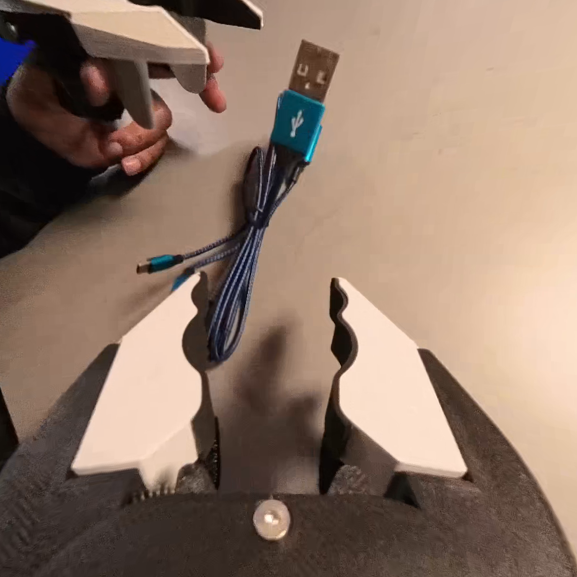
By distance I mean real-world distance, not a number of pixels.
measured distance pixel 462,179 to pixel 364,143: 2.7 inches.
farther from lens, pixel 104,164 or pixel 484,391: Pixel 104,164.
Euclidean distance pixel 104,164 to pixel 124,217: 1.8 inches.
